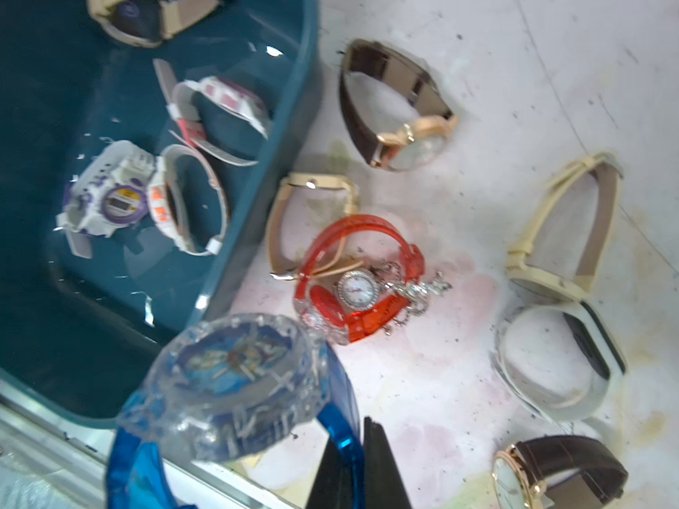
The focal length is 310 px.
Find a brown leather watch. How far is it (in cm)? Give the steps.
Pixel: (400, 151)
Edges: (347, 129), (430, 75)
Size in pixels = sqrt((430 - 347)^2 + (129 - 75)^2) = 99 px
Physical size ≈ 5.4 cm
Distance from the camera = focal length * physical size / size in pixels = 310 * 5.4 / 99 = 16.9 cm
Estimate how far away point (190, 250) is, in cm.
19.1
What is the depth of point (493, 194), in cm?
18.6
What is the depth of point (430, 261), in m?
0.194
